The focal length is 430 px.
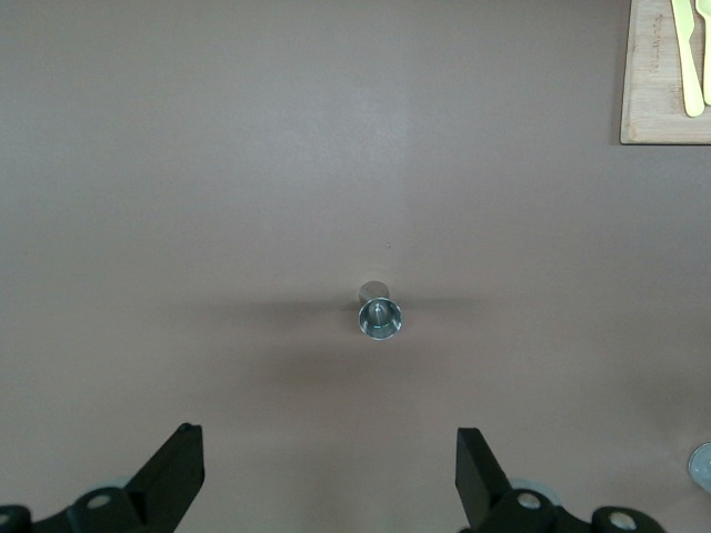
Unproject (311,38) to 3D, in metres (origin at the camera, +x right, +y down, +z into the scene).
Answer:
(-0.059, -0.285, 0.524)

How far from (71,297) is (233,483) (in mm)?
346

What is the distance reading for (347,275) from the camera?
579 millimetres

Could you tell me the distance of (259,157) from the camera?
0.547 metres

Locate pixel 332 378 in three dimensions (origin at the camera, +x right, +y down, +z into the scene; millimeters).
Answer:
(-37, 150, 604)

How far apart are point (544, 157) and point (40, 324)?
0.708 metres

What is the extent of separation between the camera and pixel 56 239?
21.86 inches

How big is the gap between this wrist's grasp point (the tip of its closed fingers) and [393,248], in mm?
425

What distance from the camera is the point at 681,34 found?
0.522 metres

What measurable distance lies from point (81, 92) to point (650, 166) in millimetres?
735

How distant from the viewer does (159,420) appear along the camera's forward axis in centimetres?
60.5

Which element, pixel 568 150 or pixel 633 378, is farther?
pixel 633 378

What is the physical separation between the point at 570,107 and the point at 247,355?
1.772 ft

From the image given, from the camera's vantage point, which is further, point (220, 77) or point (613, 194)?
point (613, 194)

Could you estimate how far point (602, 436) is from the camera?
63.6 centimetres

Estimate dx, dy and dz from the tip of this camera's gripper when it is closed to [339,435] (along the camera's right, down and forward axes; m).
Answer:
(-0.019, 0.175, 0.455)

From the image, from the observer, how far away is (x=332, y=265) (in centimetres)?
57.6

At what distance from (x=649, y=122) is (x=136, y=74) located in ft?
2.113

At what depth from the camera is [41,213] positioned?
549 millimetres

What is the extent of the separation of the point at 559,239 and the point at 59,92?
0.666 meters

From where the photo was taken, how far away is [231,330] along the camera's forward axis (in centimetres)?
58.6

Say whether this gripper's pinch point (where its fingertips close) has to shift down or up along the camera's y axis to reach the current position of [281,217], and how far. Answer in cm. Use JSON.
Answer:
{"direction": "up", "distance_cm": 13.3}

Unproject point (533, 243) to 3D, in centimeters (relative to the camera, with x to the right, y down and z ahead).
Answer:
(23.6, -3.7, 58.1)

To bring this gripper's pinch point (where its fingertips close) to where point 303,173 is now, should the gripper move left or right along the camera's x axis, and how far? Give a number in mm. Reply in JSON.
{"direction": "left", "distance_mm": 61}
